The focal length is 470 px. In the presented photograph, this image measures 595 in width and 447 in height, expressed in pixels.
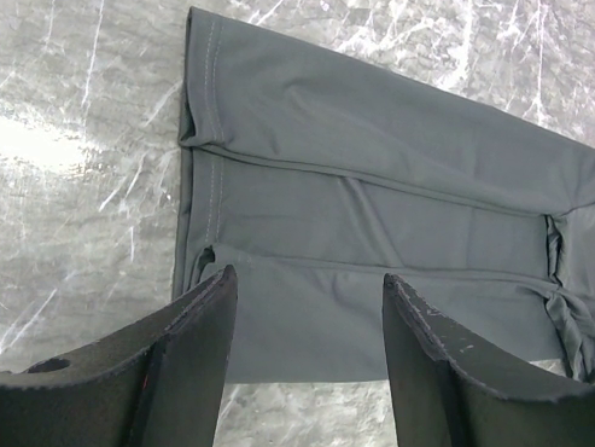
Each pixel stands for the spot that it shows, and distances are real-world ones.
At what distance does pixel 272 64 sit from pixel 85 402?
28.2cm

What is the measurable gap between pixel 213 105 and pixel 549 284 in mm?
380

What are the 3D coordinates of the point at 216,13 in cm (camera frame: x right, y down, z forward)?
(-5.0, -13.0, 29.7)

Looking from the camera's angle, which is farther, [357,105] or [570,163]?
[570,163]

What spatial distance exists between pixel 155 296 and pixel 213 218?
0.193 feet

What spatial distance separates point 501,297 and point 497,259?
37mm

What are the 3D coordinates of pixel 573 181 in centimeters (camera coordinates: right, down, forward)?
(29.5, -4.5, 48.5)

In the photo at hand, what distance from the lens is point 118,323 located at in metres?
0.281

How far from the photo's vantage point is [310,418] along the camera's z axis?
0.344 metres

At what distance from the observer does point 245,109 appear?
0.306m

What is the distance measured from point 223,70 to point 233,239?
107 millimetres

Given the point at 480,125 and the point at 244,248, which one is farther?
the point at 480,125

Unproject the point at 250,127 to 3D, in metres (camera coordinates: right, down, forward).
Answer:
(-0.030, -0.062, 0.307)

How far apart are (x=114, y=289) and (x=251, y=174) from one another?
110 mm

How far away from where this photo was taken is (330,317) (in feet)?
1.114

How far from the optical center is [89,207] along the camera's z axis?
0.272m

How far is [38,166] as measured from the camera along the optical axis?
0.260 meters

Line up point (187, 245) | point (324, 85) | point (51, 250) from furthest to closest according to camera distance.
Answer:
point (324, 85)
point (187, 245)
point (51, 250)

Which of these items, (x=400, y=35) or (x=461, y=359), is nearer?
(x=461, y=359)

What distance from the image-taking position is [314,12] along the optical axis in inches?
13.32

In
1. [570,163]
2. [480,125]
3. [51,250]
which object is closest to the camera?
[51,250]

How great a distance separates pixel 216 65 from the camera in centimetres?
29.8

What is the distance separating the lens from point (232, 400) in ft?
1.033
